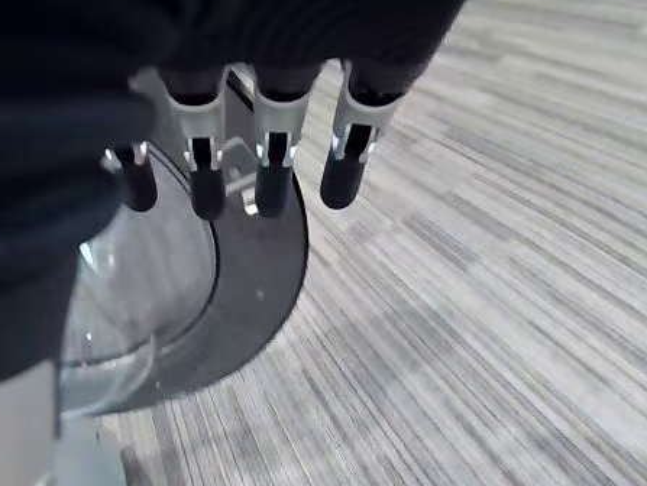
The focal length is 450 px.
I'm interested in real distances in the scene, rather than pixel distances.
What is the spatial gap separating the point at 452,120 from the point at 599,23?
39.1 cm

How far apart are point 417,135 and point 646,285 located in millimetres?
549

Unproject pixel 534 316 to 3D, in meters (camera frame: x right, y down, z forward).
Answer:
(0.282, 0.102, 0.642)

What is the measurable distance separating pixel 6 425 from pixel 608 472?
0.585 m

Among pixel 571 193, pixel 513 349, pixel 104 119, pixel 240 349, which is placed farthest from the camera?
pixel 571 193

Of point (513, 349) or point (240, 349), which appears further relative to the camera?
point (513, 349)

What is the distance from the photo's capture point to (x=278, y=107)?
0.160 metres

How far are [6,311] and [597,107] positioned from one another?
1058 mm

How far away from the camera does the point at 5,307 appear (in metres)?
0.059

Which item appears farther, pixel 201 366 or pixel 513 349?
pixel 513 349

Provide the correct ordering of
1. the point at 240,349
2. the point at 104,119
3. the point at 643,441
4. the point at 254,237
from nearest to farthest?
the point at 104,119 < the point at 254,237 < the point at 240,349 < the point at 643,441

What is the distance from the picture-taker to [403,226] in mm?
856

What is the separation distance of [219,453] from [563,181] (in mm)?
709

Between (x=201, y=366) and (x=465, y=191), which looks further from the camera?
(x=465, y=191)

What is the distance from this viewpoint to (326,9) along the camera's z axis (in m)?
0.075

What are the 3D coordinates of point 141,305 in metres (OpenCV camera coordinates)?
(-0.145, 0.049, 0.342)

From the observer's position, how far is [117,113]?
6.3 centimetres

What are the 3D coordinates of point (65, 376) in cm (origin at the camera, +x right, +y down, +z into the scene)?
(-19.7, 10.1, 31.6)

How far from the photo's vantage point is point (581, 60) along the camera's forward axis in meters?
1.057

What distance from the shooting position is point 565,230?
0.742m

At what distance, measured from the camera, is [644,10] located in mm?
1110

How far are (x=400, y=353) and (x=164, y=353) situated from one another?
386mm

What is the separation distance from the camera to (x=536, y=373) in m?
0.581
